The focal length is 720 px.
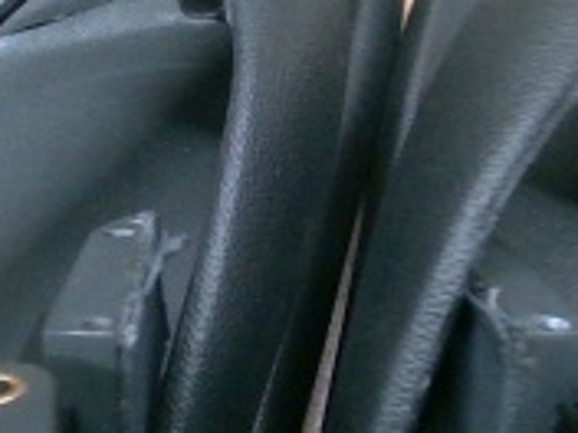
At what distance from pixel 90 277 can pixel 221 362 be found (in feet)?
0.064

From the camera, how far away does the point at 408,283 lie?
0.267 ft

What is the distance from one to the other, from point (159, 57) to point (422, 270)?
10.8 cm

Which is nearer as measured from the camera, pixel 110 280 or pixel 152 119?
pixel 110 280

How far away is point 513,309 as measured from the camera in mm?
77

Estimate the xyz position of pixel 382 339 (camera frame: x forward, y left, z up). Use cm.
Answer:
(8.1, -1.0, -1.4)

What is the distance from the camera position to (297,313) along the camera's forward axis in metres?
0.089

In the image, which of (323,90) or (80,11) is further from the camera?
(80,11)

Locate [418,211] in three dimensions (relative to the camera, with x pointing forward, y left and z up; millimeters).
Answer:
(84, -15, 1)

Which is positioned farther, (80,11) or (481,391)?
(80,11)

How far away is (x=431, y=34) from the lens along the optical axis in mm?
128

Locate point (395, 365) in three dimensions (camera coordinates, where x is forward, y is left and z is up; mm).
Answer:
(79, -11, -16)

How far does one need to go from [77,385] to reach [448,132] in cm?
5.0

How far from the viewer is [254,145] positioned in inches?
3.45

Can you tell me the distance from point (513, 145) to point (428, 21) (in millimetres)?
61

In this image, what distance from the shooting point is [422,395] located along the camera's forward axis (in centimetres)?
7.9

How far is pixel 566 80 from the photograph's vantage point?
0.261 ft

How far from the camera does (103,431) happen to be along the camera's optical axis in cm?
7.0

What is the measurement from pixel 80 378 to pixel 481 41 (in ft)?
0.196

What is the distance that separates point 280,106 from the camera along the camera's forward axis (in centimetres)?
9.1

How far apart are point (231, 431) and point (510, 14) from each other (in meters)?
0.058
